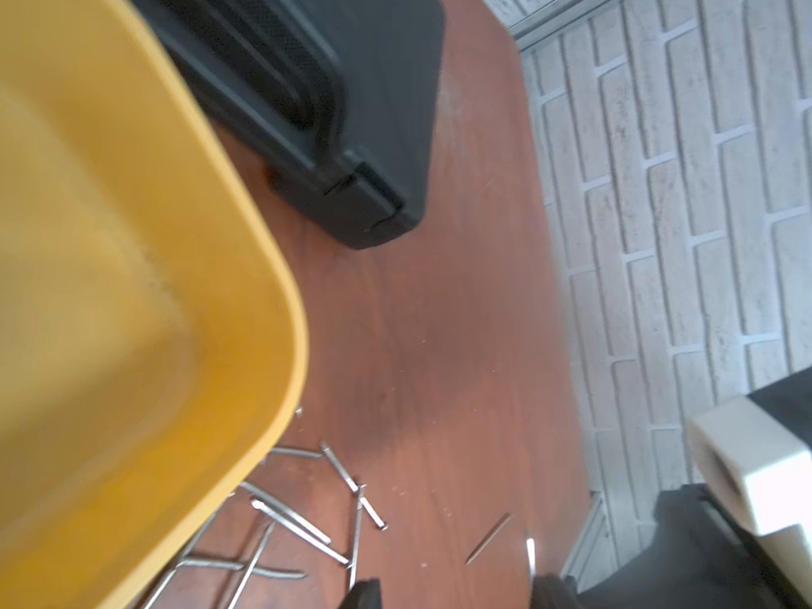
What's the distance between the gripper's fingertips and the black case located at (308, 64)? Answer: About 8.7 inches from the black case.
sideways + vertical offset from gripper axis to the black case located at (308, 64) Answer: The alignment correction needed for the black case located at (308, 64) in the end effector's frame is 2.9 inches left and 4.6 inches up.
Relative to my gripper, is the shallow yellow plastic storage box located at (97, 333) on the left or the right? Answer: I'm going with left.
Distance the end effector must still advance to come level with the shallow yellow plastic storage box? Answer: The shallow yellow plastic storage box is 3.3 inches ahead.
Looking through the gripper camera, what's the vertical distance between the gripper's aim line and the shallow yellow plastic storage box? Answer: Move 1.0 inches up.
